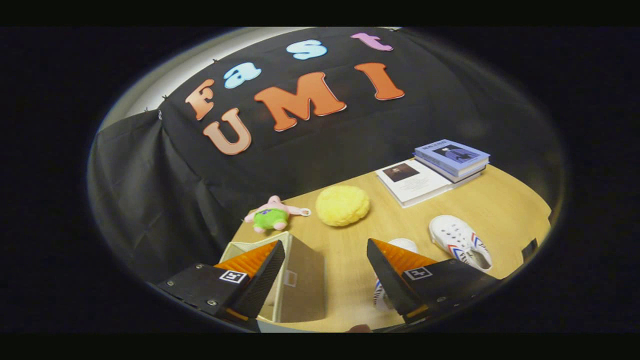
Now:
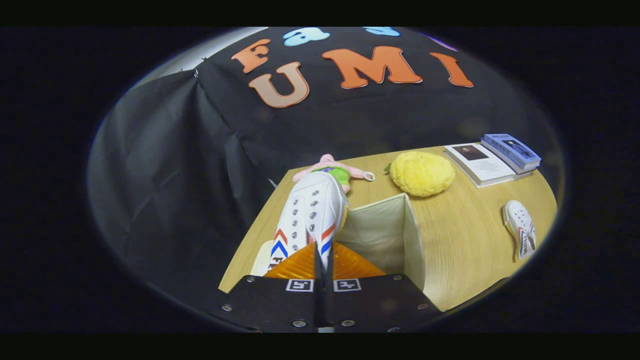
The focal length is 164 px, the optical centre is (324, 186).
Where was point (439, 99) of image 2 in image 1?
[370, 122]
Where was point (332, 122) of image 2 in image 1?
[278, 163]
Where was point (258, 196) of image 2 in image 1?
[229, 235]
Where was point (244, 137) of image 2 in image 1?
[209, 183]
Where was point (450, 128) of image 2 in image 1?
[387, 147]
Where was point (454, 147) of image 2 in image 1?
[384, 170]
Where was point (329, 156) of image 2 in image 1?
[275, 197]
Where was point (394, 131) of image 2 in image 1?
[333, 163]
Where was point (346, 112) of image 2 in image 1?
[287, 153]
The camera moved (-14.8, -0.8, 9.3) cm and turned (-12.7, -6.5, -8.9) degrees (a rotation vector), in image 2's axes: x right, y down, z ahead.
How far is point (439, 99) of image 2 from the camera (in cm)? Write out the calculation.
In image 1: (370, 122)
Lens distortion: too large to triangulate
Depth by eye ~ 47.7 cm
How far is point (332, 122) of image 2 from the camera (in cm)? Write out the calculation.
In image 1: (278, 163)
Lens distortion: too large to triangulate
Depth by eye ~ 68.8 cm
